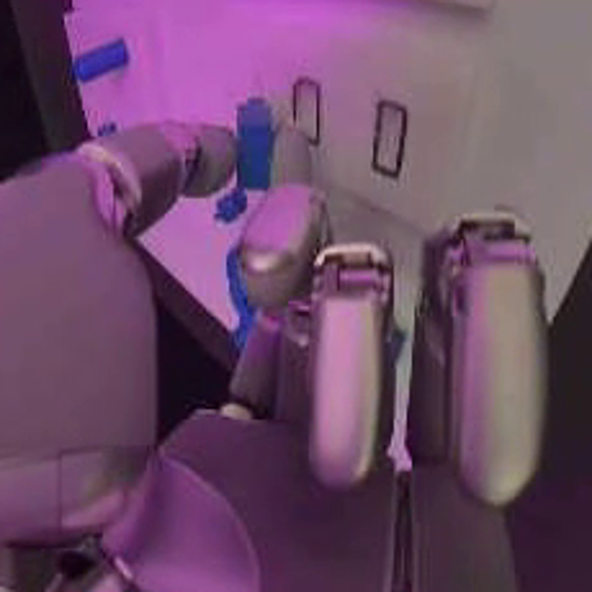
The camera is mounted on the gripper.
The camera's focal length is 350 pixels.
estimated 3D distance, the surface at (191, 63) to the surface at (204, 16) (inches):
1.0
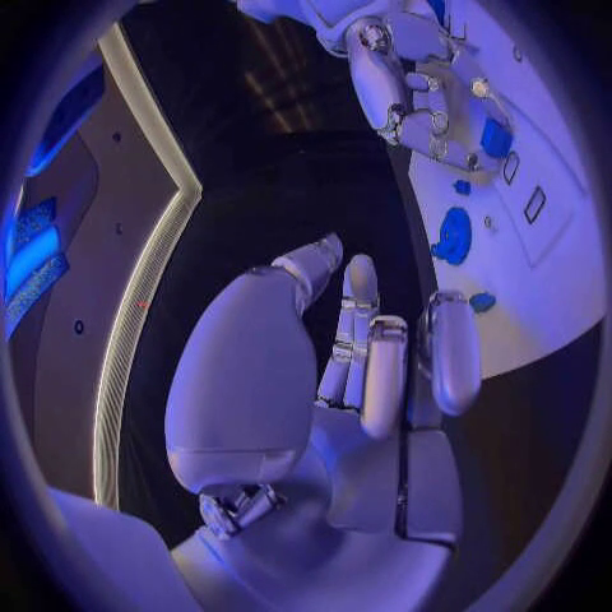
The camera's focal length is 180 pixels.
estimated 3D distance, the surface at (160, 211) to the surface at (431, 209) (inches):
76.8
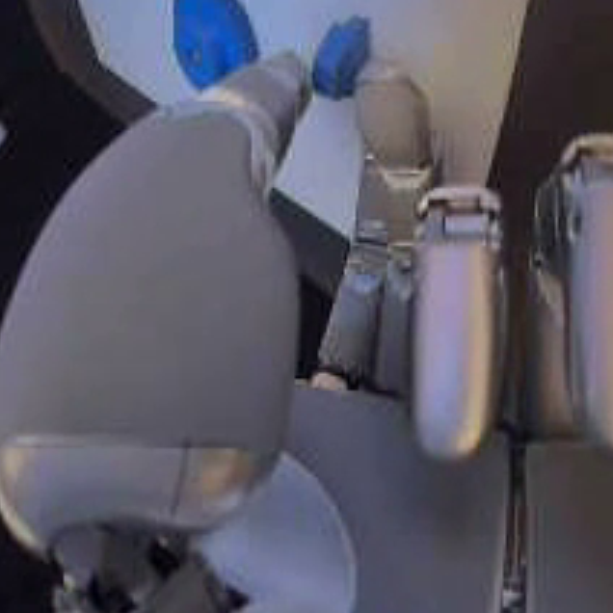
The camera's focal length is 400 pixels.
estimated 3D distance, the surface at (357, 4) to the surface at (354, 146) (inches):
2.2
